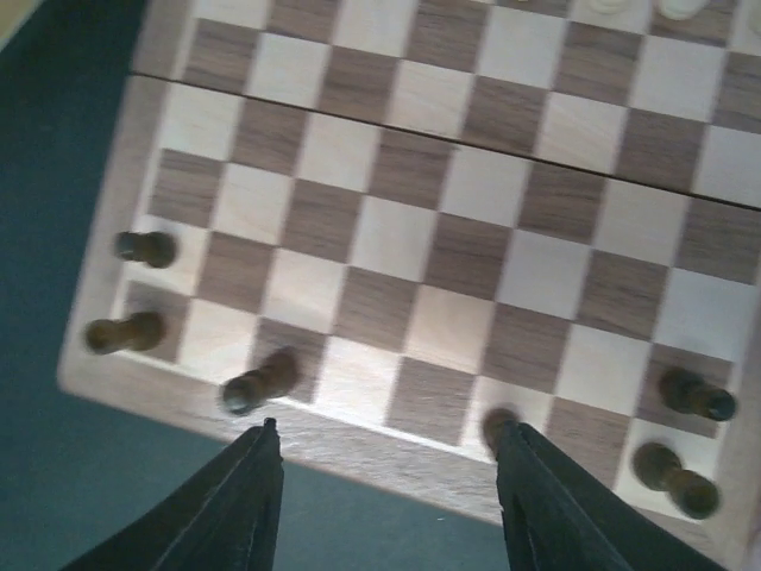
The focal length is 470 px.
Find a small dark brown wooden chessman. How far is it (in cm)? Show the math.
Pixel: (659, 470)
Edge pixels: (635, 452), (716, 509)
Size in the image = sqrt((716 - 635)^2 + (509 - 452)^2) = 99 px
Actual size: about 3.3 cm
Distance from the camera = focal length * actual size / size in the image = 470 * 3.3 / 99 = 15.7 cm
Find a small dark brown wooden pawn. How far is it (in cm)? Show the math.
Pixel: (685, 391)
Edge pixels: (660, 383), (736, 409)
Size in the image = sqrt((736 - 660)^2 + (409 - 383)^2) = 80 px
Actual size: about 2.7 cm
Distance from the camera = focal length * actual size / size in the image = 470 * 2.7 / 80 = 15.9 cm
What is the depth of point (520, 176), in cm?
18.3
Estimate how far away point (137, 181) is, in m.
0.201
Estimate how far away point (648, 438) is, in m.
0.177
